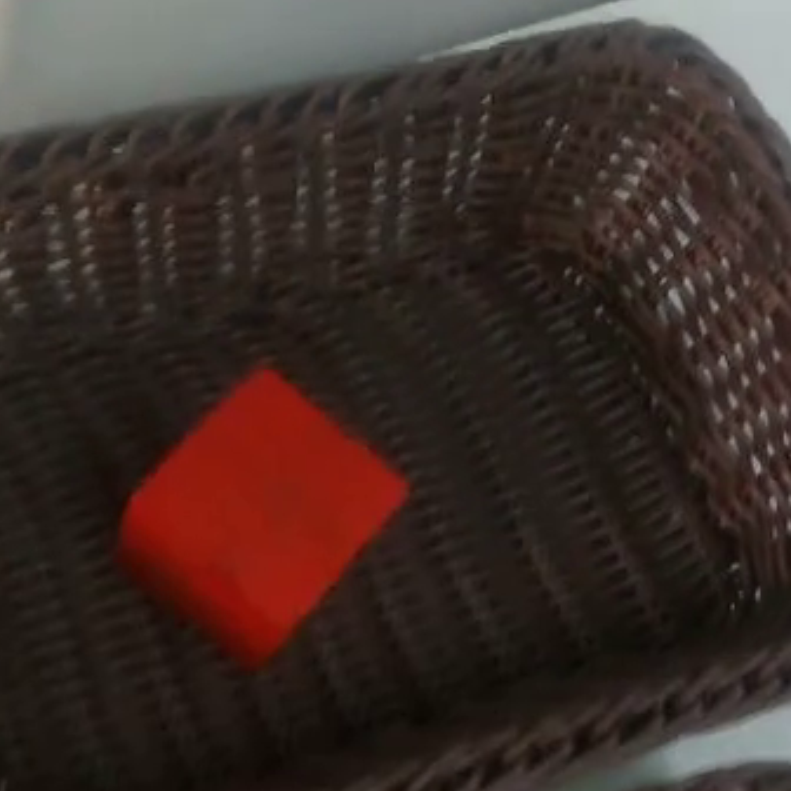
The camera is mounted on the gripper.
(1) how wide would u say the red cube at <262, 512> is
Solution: 49 millimetres
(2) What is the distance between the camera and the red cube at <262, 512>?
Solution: 339 millimetres
